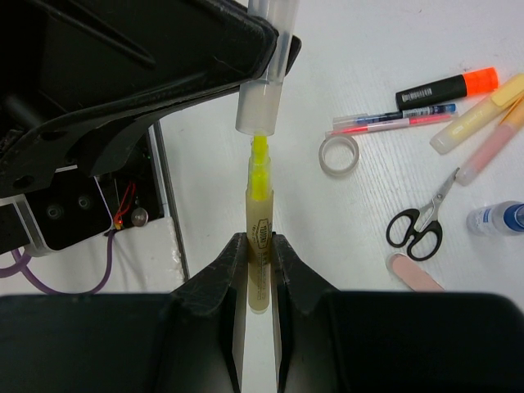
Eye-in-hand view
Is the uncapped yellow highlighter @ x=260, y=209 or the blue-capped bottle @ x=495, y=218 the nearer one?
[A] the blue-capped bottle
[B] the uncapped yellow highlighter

[B]

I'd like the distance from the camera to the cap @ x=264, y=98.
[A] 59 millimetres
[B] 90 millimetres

[B]

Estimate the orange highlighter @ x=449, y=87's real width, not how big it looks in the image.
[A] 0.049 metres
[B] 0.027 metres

[B]

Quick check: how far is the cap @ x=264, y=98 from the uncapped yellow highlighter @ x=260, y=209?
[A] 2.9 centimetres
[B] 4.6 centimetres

[B]

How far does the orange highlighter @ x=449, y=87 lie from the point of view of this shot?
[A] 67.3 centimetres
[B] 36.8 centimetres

[B]

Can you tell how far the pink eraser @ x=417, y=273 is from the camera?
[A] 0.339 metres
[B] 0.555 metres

[A]

